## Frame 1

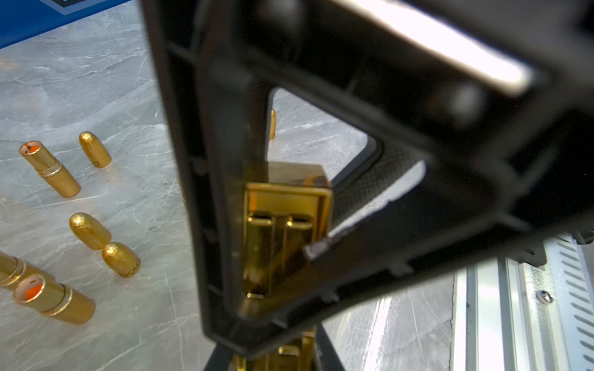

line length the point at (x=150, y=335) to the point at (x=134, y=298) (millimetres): 33
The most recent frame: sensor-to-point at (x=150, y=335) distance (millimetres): 177
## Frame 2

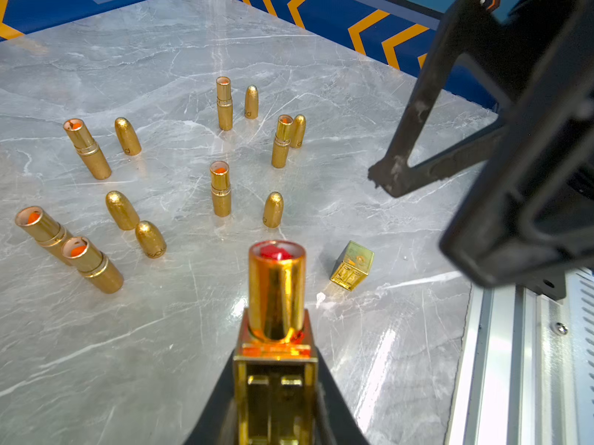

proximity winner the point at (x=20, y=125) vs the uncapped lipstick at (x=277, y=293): uncapped lipstick at (x=277, y=293)
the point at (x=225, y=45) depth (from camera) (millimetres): 440
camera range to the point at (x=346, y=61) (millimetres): 486
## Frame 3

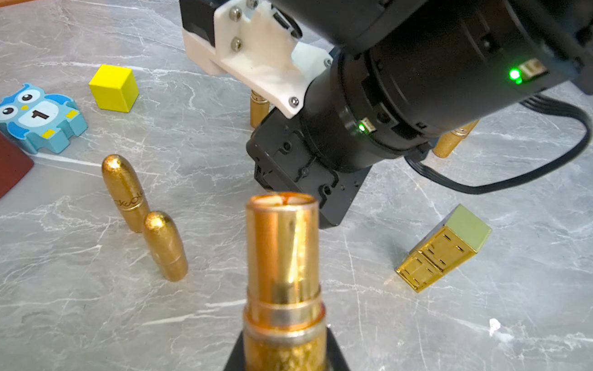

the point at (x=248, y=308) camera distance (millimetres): 67
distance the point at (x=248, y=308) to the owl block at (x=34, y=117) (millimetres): 299
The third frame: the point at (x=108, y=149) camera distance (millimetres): 272
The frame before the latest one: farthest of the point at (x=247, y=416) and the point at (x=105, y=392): point at (x=105, y=392)
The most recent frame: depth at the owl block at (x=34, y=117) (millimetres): 256
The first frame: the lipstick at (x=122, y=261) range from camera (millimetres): 179
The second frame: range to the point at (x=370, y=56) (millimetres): 584
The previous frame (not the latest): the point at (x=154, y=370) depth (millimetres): 177
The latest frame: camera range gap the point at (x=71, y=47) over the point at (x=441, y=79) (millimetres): 228
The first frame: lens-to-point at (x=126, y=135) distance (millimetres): 284
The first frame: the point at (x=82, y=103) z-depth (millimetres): 303
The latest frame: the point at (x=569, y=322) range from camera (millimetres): 253
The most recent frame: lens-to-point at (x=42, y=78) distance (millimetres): 305
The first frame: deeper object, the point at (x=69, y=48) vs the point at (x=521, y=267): point at (x=69, y=48)
